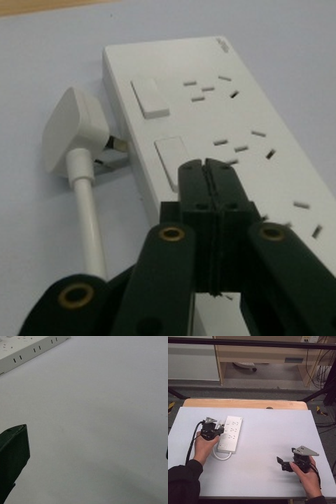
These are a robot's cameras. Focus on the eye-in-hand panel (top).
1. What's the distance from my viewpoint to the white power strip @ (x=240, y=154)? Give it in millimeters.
about 153 mm
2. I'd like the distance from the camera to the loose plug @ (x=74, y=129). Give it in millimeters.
about 133 mm
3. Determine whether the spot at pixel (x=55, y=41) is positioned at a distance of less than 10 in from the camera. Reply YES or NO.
YES
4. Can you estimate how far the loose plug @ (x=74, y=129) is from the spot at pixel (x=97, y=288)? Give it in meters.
about 0.088 m
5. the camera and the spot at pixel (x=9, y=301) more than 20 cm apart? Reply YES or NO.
NO
